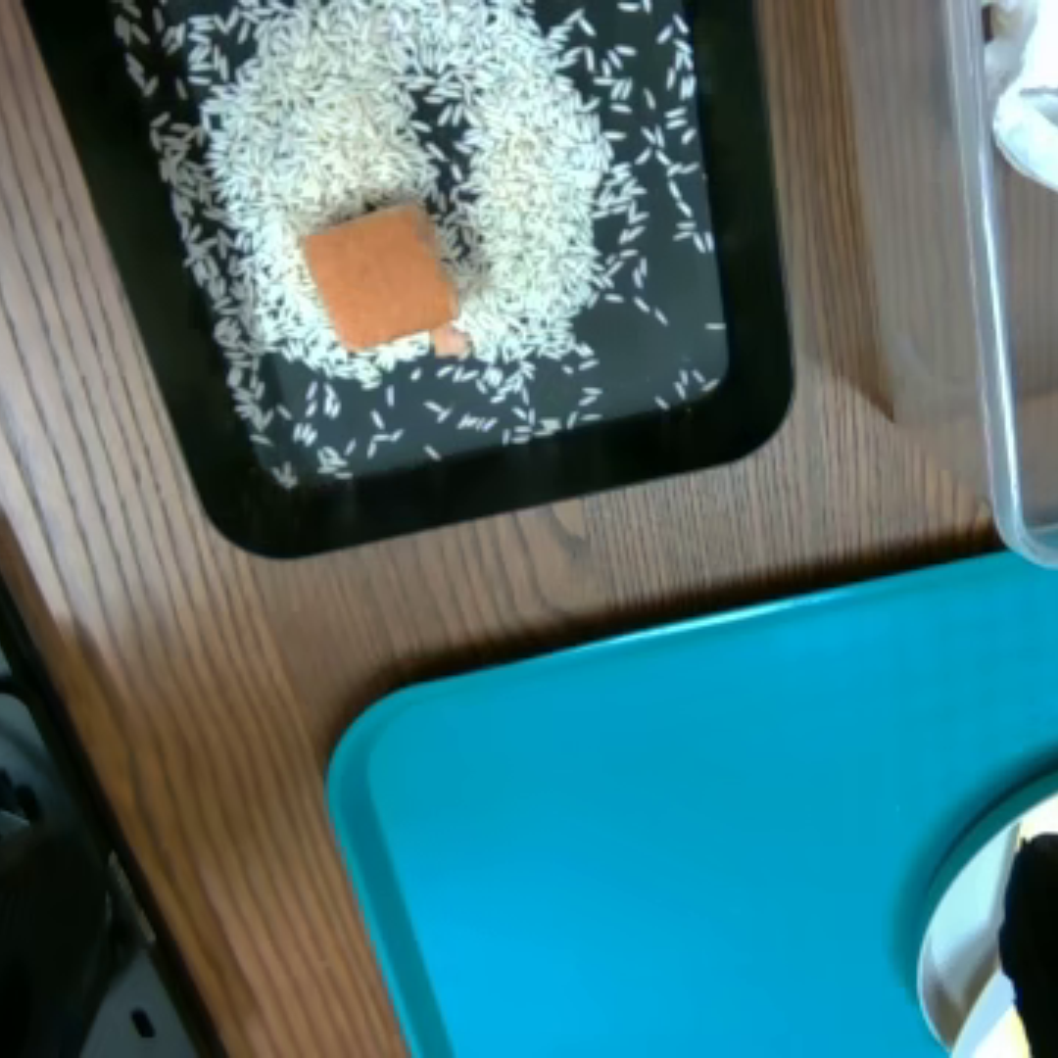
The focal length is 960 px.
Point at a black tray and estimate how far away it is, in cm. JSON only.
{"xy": [289, 524], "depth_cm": 32.5}
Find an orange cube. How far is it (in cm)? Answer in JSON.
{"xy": [371, 260], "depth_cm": 28.1}
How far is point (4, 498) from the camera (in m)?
0.323
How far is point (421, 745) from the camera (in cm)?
37.1
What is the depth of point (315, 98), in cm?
28.5
